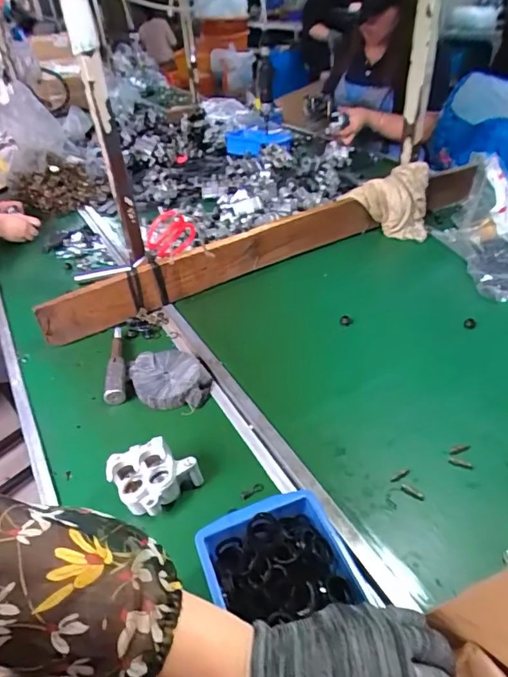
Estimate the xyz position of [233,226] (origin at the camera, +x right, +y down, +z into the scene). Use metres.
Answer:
(-0.047, -0.258, 1.066)

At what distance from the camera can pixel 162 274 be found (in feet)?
2.846

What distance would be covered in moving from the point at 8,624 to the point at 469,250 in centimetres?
91.0

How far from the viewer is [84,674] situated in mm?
249

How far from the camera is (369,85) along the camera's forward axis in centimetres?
158.0

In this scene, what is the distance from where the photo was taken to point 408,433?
24.53 inches

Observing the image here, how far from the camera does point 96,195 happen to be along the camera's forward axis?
1369 millimetres

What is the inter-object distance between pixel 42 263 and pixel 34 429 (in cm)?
54.0

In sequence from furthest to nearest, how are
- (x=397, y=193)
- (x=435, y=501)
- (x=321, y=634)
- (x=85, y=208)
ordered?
(x=85, y=208) → (x=397, y=193) → (x=435, y=501) → (x=321, y=634)

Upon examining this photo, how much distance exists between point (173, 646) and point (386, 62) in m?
1.673

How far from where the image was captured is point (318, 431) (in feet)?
2.070

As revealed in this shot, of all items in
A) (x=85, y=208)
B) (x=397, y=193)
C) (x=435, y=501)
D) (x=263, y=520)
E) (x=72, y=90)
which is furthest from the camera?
(x=72, y=90)

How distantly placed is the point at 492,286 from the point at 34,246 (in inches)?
42.04

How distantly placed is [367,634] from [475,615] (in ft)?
0.241

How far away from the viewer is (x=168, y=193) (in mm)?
1305

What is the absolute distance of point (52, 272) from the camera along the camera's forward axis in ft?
3.476

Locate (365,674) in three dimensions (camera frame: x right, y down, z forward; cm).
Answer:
(6.1, 18.4, 25.4)

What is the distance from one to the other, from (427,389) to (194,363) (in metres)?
0.353

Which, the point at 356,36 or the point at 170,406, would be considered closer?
the point at 170,406

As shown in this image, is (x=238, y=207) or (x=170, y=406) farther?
(x=238, y=207)

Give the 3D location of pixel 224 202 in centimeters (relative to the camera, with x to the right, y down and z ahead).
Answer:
(-7.3, -33.9, 115.4)

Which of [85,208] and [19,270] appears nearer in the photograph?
[19,270]

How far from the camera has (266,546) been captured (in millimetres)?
480
